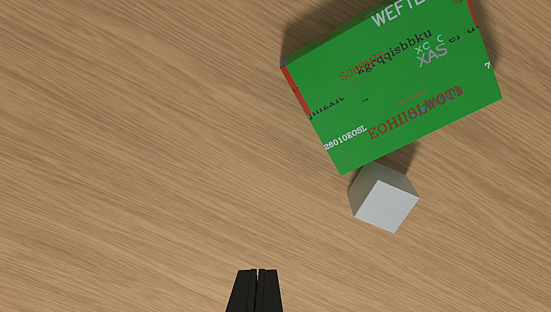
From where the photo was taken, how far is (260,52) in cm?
25.8

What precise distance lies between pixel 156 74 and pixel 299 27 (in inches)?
4.12

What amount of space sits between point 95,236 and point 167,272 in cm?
6.9

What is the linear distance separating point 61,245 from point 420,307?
0.330m

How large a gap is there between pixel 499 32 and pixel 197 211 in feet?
0.841

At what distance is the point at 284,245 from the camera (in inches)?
12.85

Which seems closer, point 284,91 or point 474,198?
point 284,91

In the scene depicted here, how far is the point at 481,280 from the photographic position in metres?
0.339

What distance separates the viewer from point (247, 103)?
274 millimetres

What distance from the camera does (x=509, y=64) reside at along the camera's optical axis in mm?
259

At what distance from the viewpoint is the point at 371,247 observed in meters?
0.326

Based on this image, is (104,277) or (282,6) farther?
(104,277)

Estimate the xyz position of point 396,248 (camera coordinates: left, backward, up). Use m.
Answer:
(-0.104, -0.326, -0.080)

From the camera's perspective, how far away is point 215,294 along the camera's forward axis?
0.351 meters

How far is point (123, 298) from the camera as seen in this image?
14.00 inches

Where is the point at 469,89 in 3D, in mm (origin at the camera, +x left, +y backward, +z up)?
(-123, -241, 42)

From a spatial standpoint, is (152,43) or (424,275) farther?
(424,275)
